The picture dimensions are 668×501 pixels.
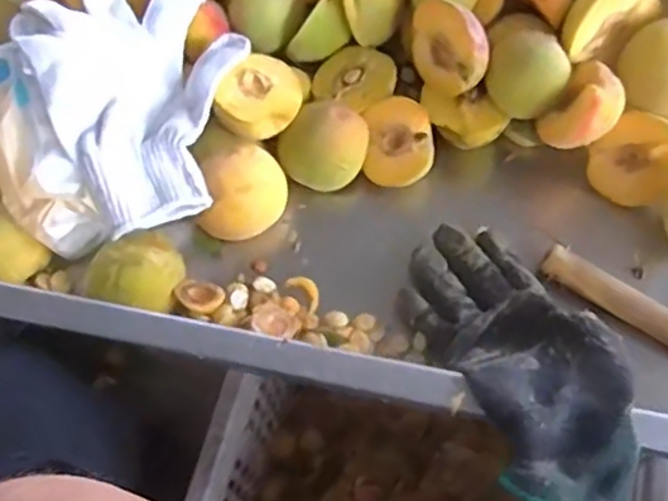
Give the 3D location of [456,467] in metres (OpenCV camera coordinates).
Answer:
(0.118, 0.210, 0.698)

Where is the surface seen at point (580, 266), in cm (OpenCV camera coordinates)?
(15.8, 1.1, 46.4)

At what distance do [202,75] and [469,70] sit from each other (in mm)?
177

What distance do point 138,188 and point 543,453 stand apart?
11.42 inches

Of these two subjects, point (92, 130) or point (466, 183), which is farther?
point (466, 183)

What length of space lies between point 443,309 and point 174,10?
269 millimetres

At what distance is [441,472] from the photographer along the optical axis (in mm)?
689

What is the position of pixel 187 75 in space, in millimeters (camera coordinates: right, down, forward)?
(-99, -119, 499)

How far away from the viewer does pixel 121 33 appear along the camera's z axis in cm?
49.2

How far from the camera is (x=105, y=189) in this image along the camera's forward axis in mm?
464

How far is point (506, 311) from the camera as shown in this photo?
443mm

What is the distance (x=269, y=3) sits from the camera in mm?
533

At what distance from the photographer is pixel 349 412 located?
788 mm

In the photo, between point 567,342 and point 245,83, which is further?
point 245,83

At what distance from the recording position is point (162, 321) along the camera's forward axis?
0.420 m

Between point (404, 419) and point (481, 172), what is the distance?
0.970 feet

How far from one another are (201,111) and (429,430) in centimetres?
41.0

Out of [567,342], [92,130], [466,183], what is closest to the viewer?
[567,342]

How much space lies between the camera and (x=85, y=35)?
47.9 centimetres

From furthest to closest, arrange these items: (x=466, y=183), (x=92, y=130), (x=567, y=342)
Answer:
(x=466, y=183) → (x=92, y=130) → (x=567, y=342)

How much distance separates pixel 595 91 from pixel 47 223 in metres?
0.357

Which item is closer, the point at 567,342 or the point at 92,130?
the point at 567,342

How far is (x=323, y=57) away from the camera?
0.548 metres
